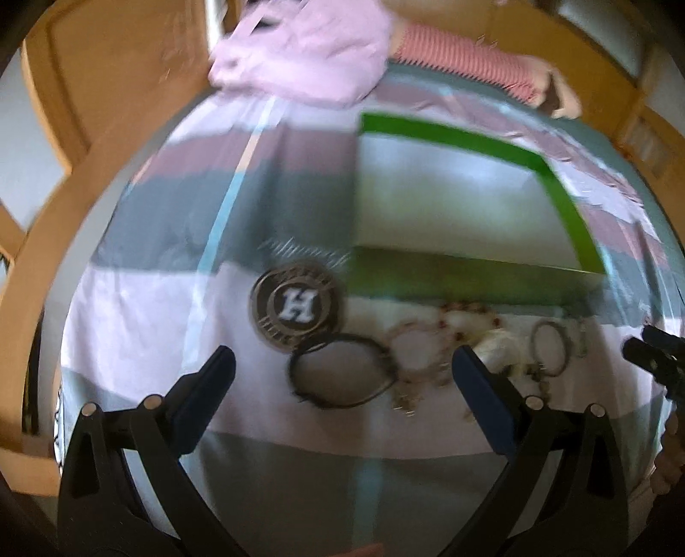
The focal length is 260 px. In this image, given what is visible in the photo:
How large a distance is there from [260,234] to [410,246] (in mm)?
149

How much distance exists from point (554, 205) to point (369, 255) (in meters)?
0.29

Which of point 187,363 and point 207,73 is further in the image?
point 207,73

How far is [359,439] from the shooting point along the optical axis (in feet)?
0.54

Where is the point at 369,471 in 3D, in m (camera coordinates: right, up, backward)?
(0.020, -0.145, -0.152)

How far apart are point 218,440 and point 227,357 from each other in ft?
0.39

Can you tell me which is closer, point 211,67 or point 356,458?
point 356,458

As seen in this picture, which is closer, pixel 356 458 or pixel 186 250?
pixel 356 458

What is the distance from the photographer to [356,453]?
0.16 metres

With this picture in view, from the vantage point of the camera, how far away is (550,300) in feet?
0.70

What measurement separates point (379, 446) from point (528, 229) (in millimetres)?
310

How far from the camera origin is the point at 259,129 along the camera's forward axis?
0.37 meters

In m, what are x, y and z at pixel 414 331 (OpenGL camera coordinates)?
(0.061, -0.049, -0.212)

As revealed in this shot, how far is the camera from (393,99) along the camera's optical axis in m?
0.46

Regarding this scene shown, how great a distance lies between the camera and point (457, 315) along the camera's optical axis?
22.0cm

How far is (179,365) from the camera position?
182 mm

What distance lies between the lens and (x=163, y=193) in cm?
28.8

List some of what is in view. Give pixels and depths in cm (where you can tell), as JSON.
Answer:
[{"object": "empty green box", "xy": [471, 274], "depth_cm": 18.3}, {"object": "black band", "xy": [342, 370]}, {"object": "pink quilt", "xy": [308, 46], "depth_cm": 38.5}, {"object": "metal bangle", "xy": [549, 349]}]
